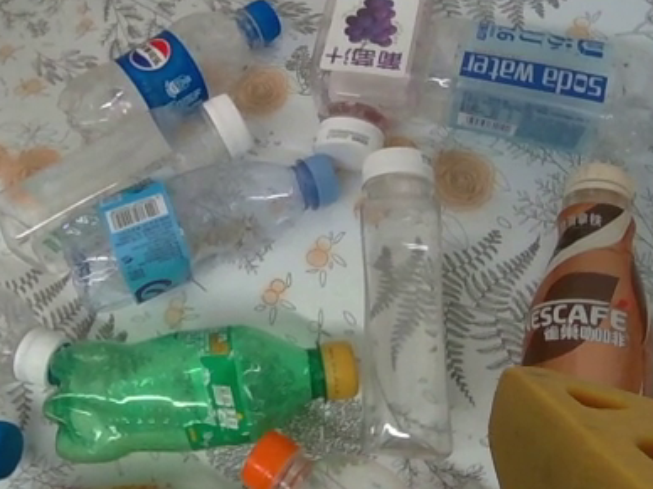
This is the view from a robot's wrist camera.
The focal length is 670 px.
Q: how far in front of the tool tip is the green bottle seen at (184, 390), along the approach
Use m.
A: Around 0.176 m to go.
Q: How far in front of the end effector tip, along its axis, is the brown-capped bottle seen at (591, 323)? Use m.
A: 0.168 m from the fingertips.
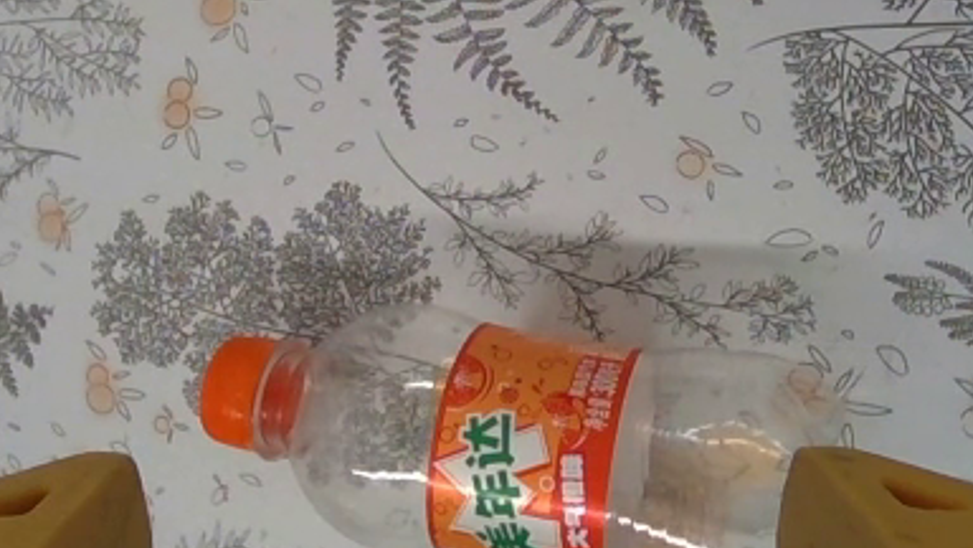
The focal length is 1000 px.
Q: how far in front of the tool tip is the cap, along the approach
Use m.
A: Around 0.138 m to go.
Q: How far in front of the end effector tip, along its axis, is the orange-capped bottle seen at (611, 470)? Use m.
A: 0.091 m from the fingertips.
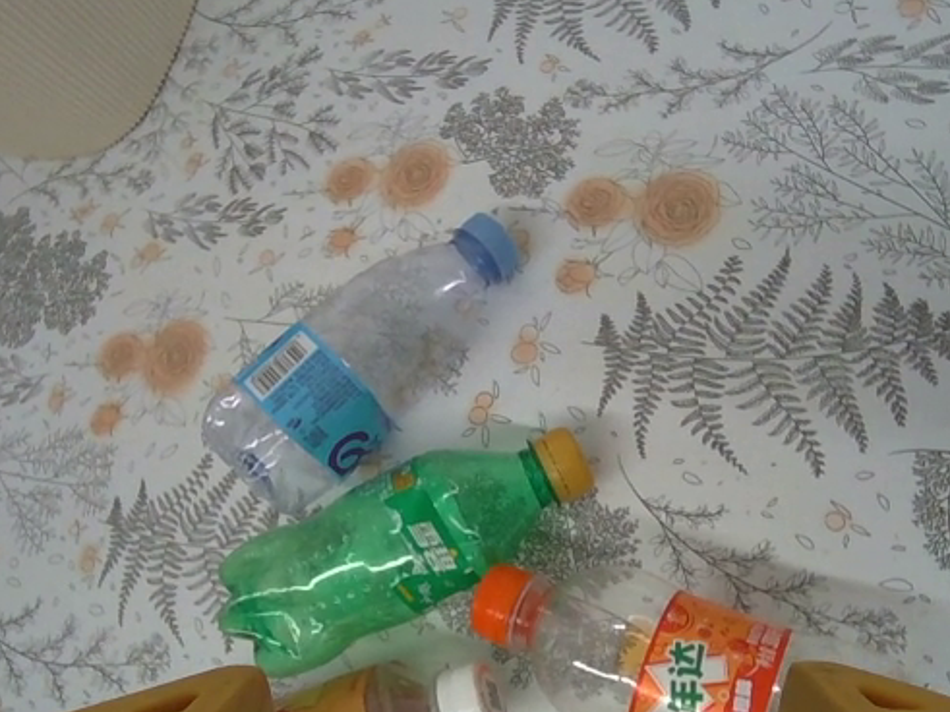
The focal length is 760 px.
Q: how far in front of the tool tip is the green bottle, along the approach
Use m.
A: Around 0.179 m to go.
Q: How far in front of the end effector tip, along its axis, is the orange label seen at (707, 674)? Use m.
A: 0.116 m from the fingertips.
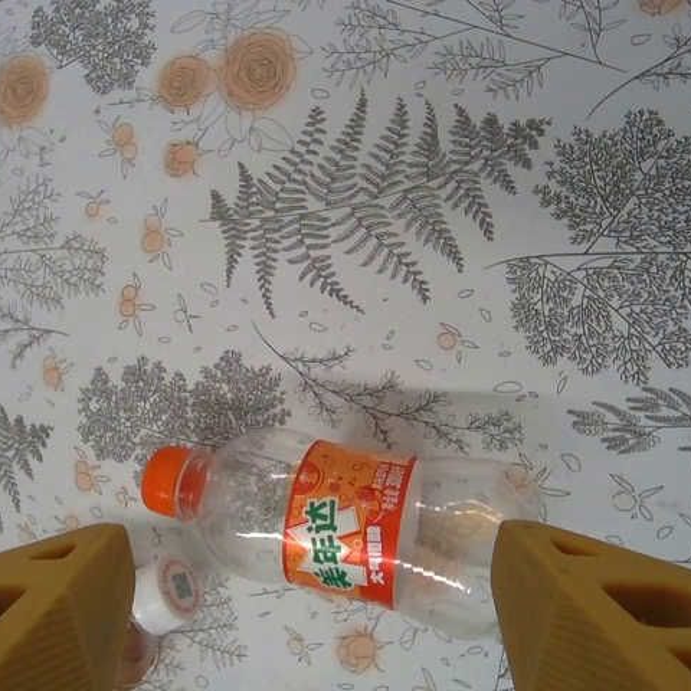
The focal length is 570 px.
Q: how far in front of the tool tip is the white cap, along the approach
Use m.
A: Around 0.097 m to go.
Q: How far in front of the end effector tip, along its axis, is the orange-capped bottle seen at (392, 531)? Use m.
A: 0.076 m from the fingertips.
